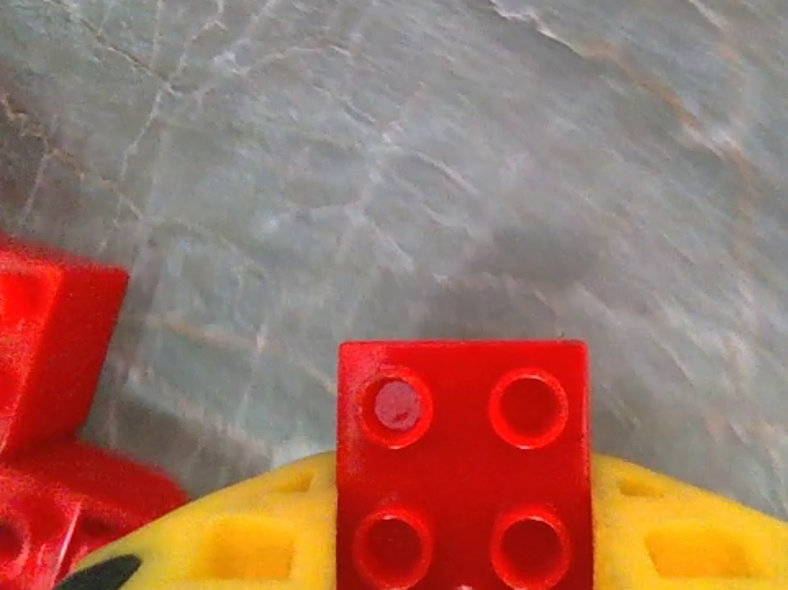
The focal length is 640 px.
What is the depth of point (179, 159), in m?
0.12
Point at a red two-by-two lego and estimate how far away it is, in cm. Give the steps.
Position in the image: (464, 482)
Edge pixels: (338, 493), (590, 493)
Size in the image = 590 - 338 = 252 px
Real size ≈ 3.0 cm
Depth = focal length · real size / size in the image = 640 · 3.0 / 252 = 7.6 cm
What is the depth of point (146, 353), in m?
0.12
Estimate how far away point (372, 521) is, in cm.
7.2
